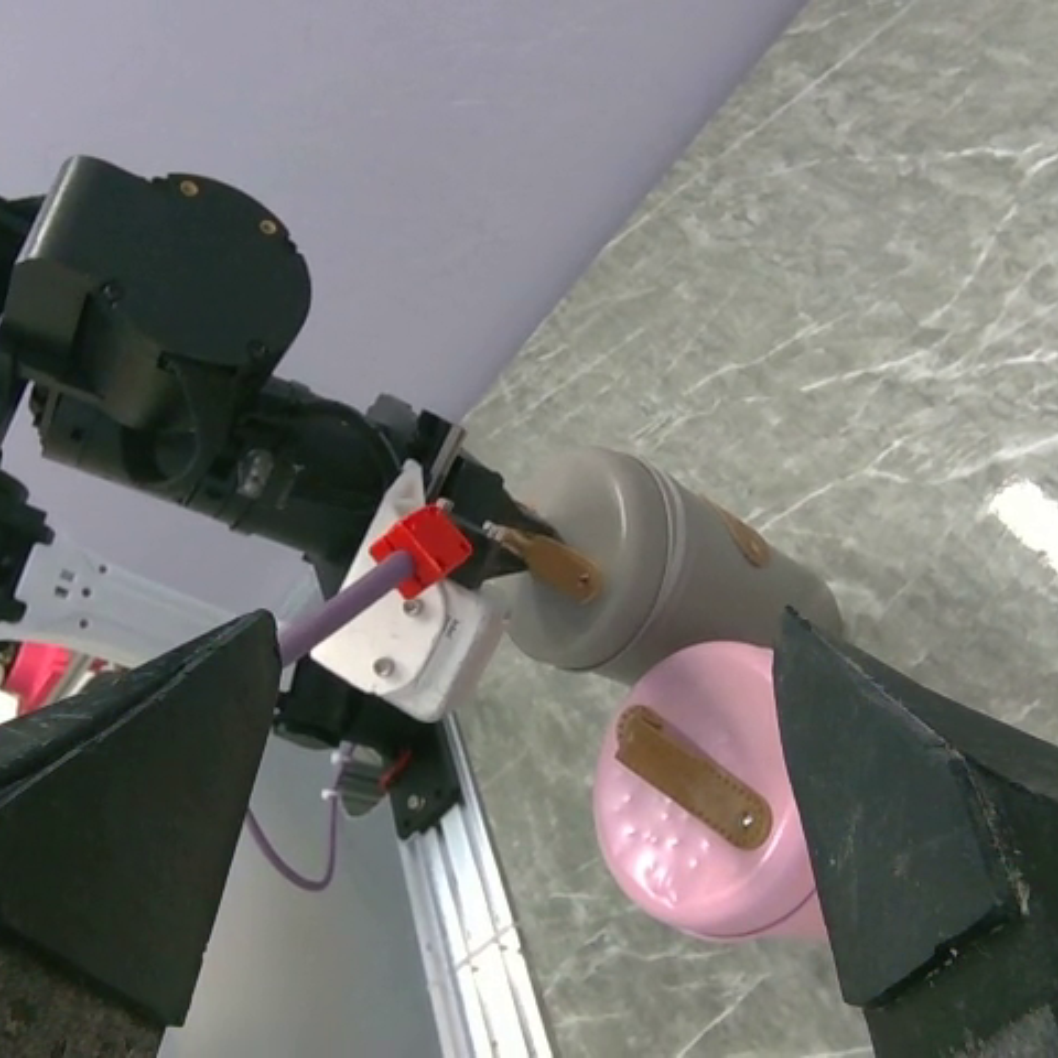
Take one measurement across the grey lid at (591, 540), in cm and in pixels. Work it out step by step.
True span ≈ 10.2 cm
Opposite edges: (585, 667), (596, 449)
Span in pixels = √((596 − 585)² + (667 − 449)²) = 218 px
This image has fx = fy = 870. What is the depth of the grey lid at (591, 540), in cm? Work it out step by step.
Depth = focal length × true span ÷ span in pixels = 870 × 10.2 ÷ 218 = 40.7 cm
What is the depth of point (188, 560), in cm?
92.5
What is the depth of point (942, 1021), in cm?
8.4
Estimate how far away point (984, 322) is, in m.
0.49
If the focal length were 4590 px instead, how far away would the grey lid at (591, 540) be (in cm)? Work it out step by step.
Depth = focal length × true span ÷ span in pixels = 4590 × 10.2 ÷ 218 = 214.8 cm
